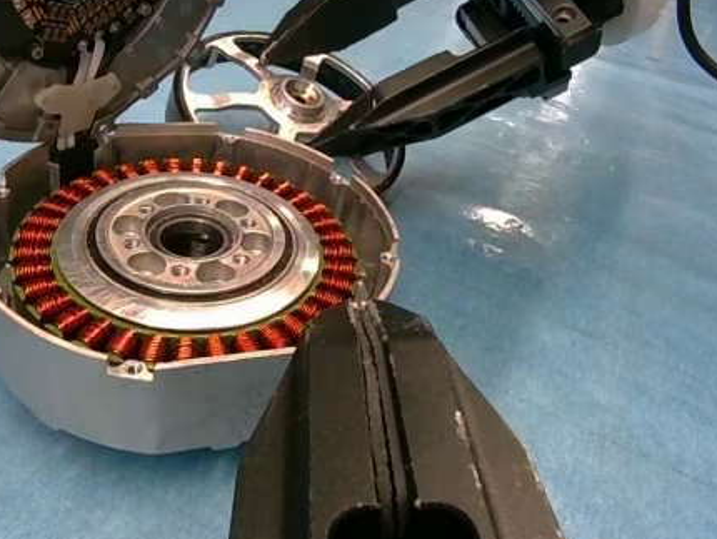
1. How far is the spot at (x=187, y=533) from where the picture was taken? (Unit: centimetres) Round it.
I'd estimate 13 cm.
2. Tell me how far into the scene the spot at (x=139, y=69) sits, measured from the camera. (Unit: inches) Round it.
Roughly 7 in from the viewpoint.
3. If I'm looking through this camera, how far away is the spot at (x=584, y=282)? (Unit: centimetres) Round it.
Roughly 22 cm.
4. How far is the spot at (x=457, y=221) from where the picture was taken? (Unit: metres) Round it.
Roughly 0.24 m from the viewpoint.
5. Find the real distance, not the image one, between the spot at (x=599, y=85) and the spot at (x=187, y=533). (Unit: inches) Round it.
14 in
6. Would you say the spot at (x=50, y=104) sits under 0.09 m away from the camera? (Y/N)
N
